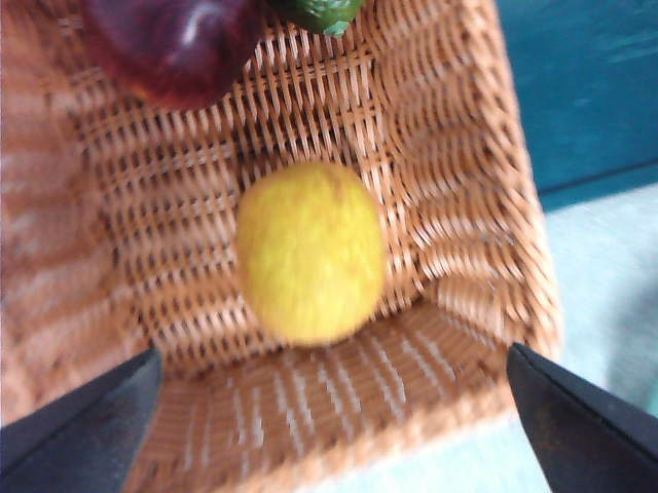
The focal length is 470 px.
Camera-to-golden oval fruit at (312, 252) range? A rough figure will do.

It's roughly 16 cm from the lens.

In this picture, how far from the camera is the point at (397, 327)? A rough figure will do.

I'd say 21 cm.

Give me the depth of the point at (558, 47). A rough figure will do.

23 cm.

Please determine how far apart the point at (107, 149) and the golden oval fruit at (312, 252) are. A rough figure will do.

Estimated: 10 cm.

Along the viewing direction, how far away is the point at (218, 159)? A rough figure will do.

Around 20 cm.

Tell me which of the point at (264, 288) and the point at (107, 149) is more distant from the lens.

The point at (107, 149) is further away.

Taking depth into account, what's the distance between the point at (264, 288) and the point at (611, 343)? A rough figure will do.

Estimated: 19 cm.

